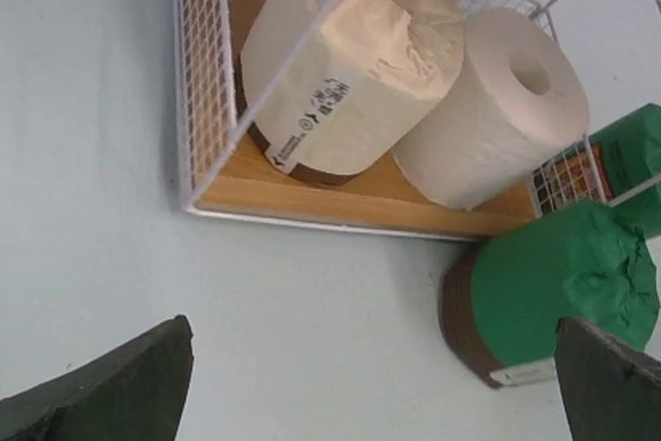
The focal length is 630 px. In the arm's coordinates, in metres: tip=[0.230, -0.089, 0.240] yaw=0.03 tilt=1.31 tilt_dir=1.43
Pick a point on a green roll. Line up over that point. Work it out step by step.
Green roll: pixel (557, 292)
Where the gripper would land: (143, 422)
Gap right in the picture: about 0.212 m
Gap up in the picture: about 0.079 m
Picture right, in the arm's axes = (cos(yaw), sin(yaw)) = (cos(0.03), sin(0.03)) = (1.000, 0.030)
Picture up, in the arm's axes = (-sin(yaw), cos(yaw)) = (-0.030, 1.000)
Move = gap right * picture right + gap up * picture up = 0.212 * (1.000, 0.030) + 0.079 * (-0.030, 1.000) = (0.210, 0.085) m
Goal = tip + move = (0.230, -0.089) + (0.210, 0.085) = (0.440, -0.004) m
Length of the move = sqrt(0.210^2 + 0.085^2) = 0.227 m
Lined up already (within 0.02 m)? 0.227 >= 0.02, so no
